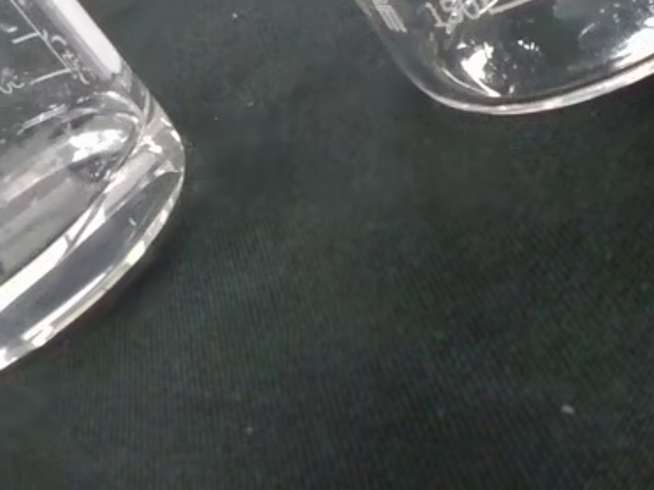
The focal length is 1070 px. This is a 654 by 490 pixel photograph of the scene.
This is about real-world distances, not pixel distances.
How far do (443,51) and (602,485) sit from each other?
80 mm

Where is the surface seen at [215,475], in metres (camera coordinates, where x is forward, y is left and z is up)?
(0.128, 0.013, -0.027)

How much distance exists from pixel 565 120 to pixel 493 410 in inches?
1.93

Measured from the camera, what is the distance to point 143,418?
144 mm

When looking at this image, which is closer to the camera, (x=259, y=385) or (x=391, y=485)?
(x=391, y=485)

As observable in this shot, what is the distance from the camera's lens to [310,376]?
0.434 ft

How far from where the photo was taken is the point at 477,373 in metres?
0.118

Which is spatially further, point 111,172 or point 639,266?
point 111,172

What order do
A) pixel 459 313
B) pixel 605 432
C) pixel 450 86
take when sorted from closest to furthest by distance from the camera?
pixel 605 432 < pixel 459 313 < pixel 450 86

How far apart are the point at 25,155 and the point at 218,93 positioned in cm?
4.1

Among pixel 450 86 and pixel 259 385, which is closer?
pixel 259 385

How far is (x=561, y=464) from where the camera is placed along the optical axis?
10.3 centimetres

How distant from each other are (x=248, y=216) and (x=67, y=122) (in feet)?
0.132

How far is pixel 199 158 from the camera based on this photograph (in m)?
0.193

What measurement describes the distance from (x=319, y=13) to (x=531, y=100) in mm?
77

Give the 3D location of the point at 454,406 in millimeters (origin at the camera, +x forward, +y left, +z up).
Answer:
(116, -14, -17)

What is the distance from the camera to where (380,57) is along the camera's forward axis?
0.187 metres

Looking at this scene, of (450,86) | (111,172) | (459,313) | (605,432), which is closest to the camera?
(605,432)

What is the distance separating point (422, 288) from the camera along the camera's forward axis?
0.133 m

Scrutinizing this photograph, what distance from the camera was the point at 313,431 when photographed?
125 millimetres

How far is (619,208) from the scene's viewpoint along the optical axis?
125mm

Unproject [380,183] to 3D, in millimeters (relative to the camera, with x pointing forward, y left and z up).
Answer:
(156, -8, 9)

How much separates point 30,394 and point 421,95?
7.4cm
